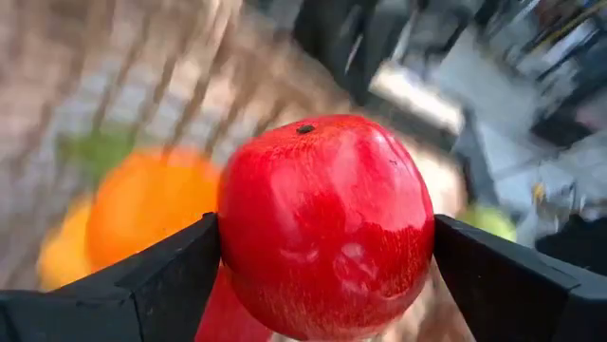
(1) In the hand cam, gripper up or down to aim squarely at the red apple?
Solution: up
